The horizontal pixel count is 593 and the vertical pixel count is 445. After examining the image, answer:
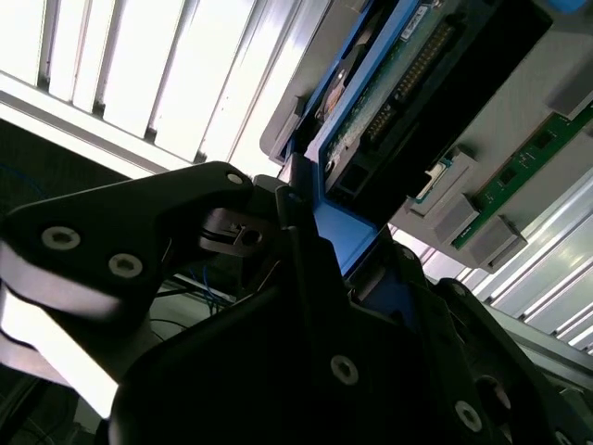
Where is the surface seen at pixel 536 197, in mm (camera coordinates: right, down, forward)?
(175, -17, 264)

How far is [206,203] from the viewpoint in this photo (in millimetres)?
98

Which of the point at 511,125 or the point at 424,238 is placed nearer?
the point at 511,125

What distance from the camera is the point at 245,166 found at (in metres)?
0.28

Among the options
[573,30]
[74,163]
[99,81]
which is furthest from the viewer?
[74,163]

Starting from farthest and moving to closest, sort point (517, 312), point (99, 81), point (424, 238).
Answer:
point (517, 312), point (424, 238), point (99, 81)

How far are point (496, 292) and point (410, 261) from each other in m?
0.25

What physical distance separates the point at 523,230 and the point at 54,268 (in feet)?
1.01

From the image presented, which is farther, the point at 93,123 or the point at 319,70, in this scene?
the point at 93,123

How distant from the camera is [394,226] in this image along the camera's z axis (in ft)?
0.94

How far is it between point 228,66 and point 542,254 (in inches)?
11.14

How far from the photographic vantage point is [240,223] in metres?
0.11

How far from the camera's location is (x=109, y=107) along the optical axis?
0.26 meters

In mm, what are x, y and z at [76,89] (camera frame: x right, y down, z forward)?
(-155, -93, 257)

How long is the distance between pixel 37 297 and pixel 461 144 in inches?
9.87

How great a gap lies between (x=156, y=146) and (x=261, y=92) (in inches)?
3.63

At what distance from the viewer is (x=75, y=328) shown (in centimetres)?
6.6

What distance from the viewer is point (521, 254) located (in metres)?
0.30

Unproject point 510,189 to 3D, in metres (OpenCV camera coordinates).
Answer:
(0.142, -0.020, 0.239)

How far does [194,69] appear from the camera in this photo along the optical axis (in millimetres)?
244

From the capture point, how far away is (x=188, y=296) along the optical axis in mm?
1307

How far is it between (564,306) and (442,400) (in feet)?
1.09

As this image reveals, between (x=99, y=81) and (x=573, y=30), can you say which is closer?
(x=573, y=30)
